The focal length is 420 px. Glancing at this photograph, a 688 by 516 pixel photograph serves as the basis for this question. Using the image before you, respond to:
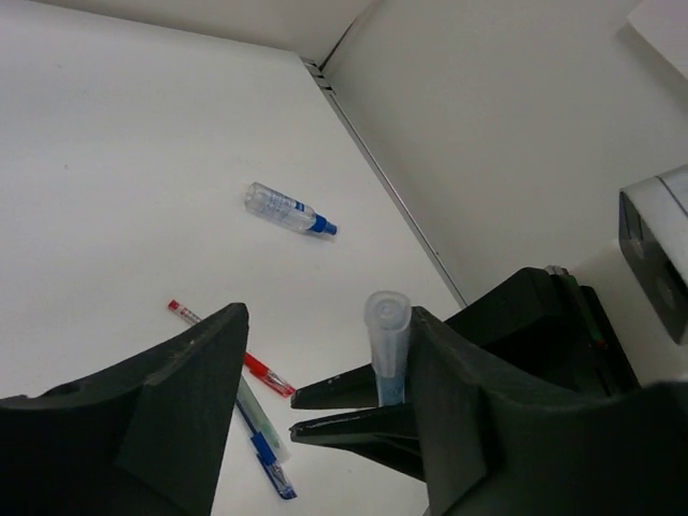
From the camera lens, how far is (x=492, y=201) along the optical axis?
30.03 inches

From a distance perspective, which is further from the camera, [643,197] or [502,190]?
[502,190]

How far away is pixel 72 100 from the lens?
423mm

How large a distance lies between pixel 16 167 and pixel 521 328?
16.32 inches

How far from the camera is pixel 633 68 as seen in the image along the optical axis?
1.959 ft

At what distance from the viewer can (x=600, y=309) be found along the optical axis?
15.5cm

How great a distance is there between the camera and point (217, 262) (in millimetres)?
442

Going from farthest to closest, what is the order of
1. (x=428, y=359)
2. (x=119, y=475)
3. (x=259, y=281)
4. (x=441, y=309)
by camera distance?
(x=441, y=309) → (x=259, y=281) → (x=428, y=359) → (x=119, y=475)

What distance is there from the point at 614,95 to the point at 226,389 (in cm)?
72.6

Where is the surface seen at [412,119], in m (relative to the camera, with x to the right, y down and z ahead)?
(0.138, -0.277, 0.802)

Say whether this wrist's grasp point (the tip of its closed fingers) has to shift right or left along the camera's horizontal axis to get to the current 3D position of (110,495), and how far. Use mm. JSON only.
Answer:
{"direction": "left", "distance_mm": 31}

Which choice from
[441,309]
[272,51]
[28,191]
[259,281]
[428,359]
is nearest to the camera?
[428,359]

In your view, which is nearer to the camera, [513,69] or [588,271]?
[588,271]

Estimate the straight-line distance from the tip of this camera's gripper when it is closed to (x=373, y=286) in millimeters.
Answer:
443

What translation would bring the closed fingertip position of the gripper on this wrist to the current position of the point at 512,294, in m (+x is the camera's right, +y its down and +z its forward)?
(0.071, -0.006, 0.010)

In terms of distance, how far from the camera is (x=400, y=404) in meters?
0.17

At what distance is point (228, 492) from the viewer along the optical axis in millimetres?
341

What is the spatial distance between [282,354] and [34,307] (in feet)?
0.72

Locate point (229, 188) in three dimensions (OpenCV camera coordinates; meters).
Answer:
(-0.133, -0.091, 0.504)

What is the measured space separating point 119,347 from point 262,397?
0.14m

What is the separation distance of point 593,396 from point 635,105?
65.1 cm

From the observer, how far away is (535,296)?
0.497ft

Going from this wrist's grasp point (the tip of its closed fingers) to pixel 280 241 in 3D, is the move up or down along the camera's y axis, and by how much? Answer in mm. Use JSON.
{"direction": "up", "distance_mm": 46}

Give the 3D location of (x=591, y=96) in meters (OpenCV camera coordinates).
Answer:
(0.385, -0.258, 0.634)

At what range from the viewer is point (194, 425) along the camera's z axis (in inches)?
3.76

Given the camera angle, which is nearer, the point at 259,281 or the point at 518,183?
the point at 259,281
